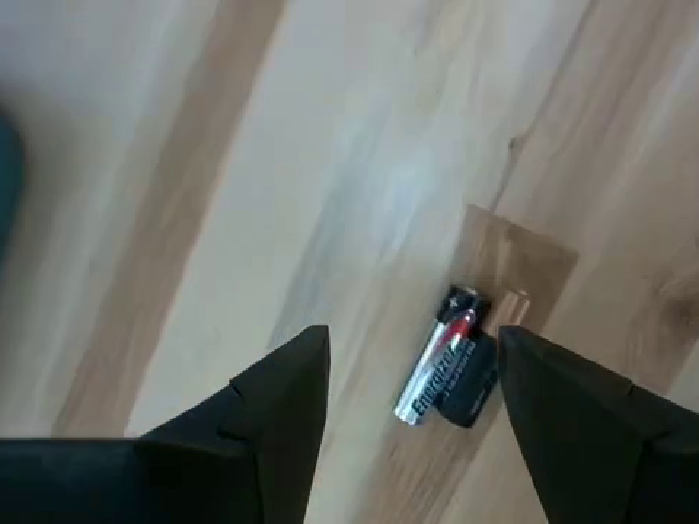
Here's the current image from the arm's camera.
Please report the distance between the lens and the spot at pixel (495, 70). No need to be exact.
15 cm
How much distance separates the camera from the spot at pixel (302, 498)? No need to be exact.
8 cm
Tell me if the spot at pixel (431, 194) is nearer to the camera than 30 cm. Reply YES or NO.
YES
